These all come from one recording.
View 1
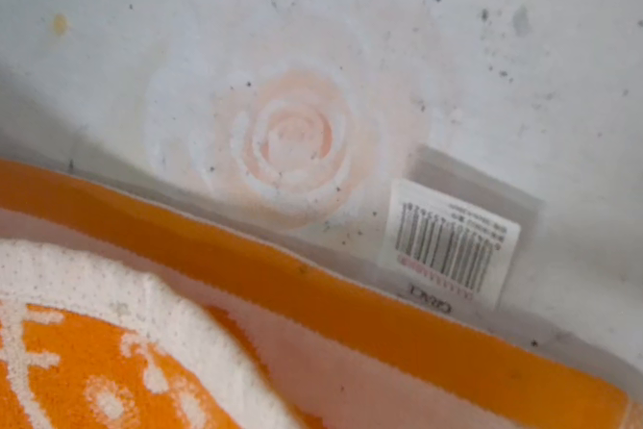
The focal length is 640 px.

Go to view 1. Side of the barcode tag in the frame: right.
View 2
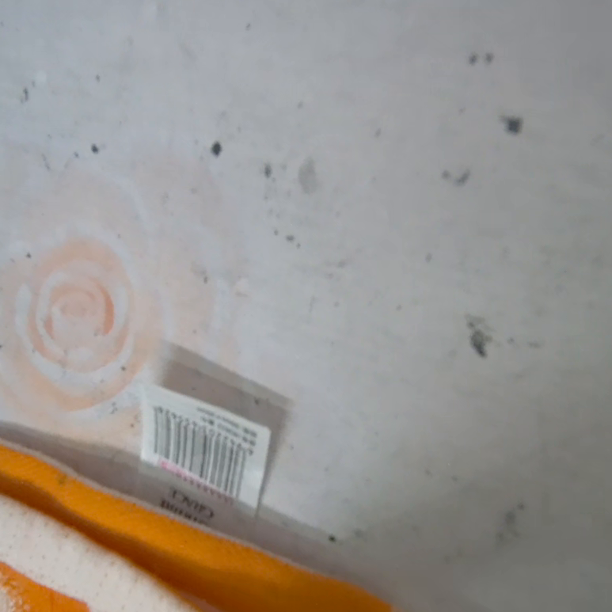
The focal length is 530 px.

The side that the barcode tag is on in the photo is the left.
